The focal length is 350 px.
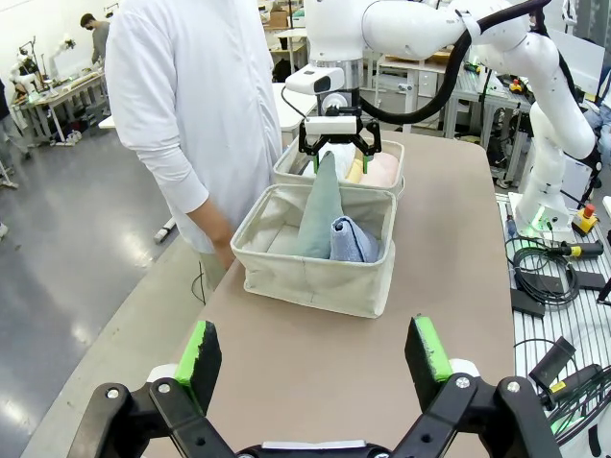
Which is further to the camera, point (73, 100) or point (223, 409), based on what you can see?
point (73, 100)

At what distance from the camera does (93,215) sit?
2479 mm

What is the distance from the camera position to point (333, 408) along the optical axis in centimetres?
49.2

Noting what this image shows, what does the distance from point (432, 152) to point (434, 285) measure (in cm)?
57.0

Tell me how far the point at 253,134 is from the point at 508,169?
2268 millimetres

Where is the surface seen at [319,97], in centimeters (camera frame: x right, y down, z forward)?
(2.2, -20.5, 51.8)

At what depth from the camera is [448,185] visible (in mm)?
923

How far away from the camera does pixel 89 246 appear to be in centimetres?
218.9

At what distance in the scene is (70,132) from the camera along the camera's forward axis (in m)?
3.785

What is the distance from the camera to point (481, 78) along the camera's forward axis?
82.70 inches

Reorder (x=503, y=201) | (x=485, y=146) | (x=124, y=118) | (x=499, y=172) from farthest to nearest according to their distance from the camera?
(x=499, y=172) > (x=485, y=146) > (x=503, y=201) > (x=124, y=118)

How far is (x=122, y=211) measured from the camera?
247.7cm

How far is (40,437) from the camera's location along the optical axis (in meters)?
1.105

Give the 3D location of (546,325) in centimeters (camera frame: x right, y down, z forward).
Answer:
(60.6, 23.9, 70.7)

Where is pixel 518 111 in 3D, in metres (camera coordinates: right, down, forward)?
(1.488, -0.825, 2.028)

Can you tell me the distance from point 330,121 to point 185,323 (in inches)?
58.02

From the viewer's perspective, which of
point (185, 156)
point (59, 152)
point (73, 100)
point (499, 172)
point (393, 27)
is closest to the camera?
point (393, 27)

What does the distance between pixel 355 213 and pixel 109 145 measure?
147.59 inches

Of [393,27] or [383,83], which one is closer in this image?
[393,27]

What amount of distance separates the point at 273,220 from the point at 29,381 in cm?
178.6

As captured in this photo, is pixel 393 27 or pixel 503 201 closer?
pixel 393 27

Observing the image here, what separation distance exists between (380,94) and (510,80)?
195.9 centimetres

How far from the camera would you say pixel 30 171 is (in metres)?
3.320
